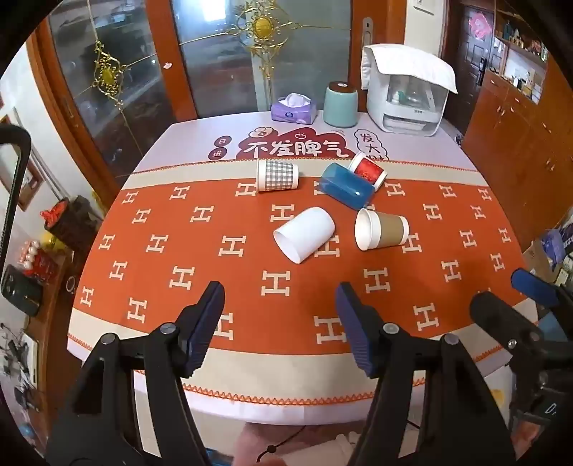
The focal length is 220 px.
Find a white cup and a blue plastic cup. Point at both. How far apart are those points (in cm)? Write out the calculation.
White cup: pixel (311, 228), depth ≈ 36.7 cm
Blue plastic cup: pixel (349, 188), depth ≈ 42.4 cm
Difference in the image plane ≈ 11.8 cm
Depth difference = 42.4 − 36.7 = 5.7 cm
Total distance = √(difference in the image plane² + depth difference²) = √(11.8² + 5.7²) = 13.1 cm
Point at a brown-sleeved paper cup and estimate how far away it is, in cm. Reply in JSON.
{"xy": [375, 228], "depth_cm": 34.2}
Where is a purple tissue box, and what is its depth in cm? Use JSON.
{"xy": [305, 114], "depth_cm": 64.5}
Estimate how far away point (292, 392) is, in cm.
25.6
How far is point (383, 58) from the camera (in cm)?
43.8
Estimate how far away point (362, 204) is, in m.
0.424
